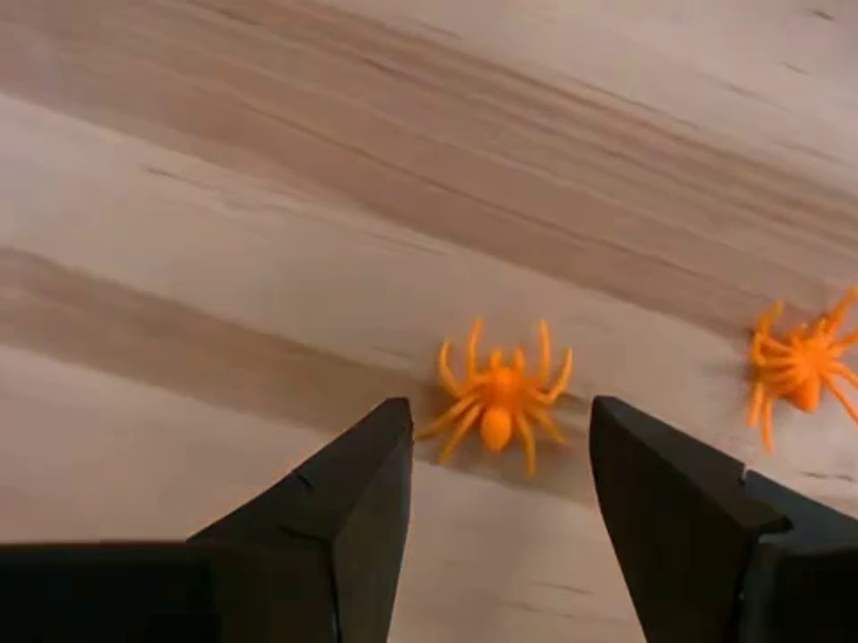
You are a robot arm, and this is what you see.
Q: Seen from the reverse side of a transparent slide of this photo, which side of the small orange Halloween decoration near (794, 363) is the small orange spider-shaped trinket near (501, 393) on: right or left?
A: Right.
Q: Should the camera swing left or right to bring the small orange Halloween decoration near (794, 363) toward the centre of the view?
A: Right.
